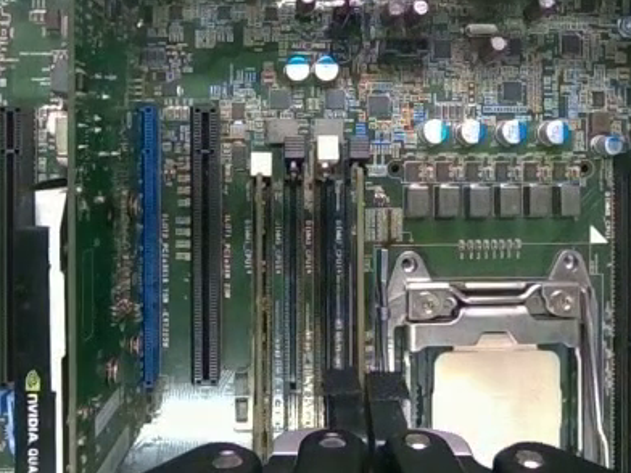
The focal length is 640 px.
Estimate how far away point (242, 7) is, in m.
0.214
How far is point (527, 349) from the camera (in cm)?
21.2
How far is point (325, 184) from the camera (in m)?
0.212
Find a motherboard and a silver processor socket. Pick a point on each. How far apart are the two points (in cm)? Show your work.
Motherboard: at (483, 65), depth ≈ 21.9 cm
Silver processor socket: at (493, 378), depth ≈ 21.1 cm
Gap across the image ≈ 10.5 cm
Depth gap = 21.9 - 21.1 = 0.8 cm
Total distance = sqrt(gap across the image^2 + depth gap^2) = sqrt(10.5^2 + 0.8^2) = 10.5 cm
